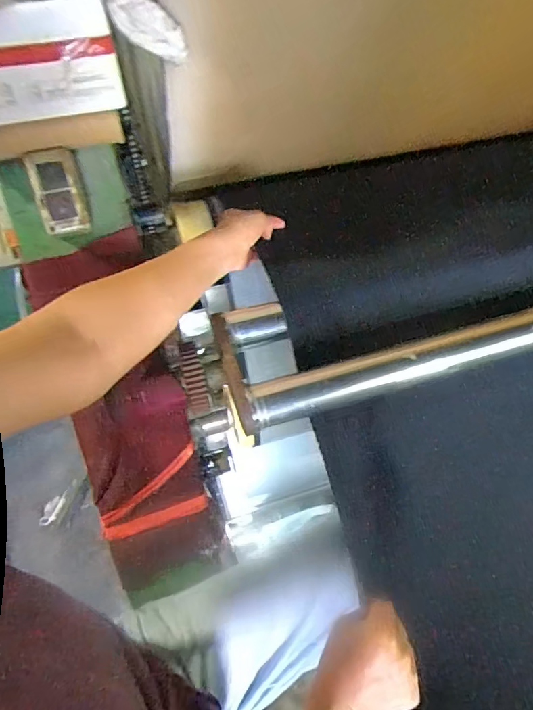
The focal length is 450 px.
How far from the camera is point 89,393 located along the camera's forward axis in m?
0.390

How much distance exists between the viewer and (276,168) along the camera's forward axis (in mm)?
793

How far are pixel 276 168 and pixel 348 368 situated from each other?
460 mm

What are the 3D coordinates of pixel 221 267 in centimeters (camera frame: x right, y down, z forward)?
(-5.5, -10.6, 54.8)

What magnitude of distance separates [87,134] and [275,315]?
27.1 centimetres

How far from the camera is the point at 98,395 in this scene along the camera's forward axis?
1.312 feet

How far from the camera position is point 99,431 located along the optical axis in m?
0.486

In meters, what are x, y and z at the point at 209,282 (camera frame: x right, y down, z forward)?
(-0.065, -0.083, 0.515)

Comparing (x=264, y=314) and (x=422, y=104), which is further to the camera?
(x=422, y=104)

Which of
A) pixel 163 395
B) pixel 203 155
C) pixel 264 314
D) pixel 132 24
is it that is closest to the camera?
pixel 132 24

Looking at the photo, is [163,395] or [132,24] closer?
[132,24]

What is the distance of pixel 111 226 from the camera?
497 millimetres

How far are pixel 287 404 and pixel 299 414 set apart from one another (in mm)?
20

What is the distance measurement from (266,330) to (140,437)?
0.189 m

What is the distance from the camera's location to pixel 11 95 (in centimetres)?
38.8

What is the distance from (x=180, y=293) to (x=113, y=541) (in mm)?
319

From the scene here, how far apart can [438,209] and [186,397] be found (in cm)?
51.0

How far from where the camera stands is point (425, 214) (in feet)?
2.397

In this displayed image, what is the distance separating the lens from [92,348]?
1.265ft

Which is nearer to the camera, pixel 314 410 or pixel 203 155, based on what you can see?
pixel 314 410

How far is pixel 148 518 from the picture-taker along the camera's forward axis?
54.8 centimetres

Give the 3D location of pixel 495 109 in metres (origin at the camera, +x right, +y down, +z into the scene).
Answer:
(0.423, -0.452, 0.832)

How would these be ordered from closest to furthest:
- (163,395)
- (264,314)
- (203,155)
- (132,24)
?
(132,24) → (163,395) → (264,314) → (203,155)
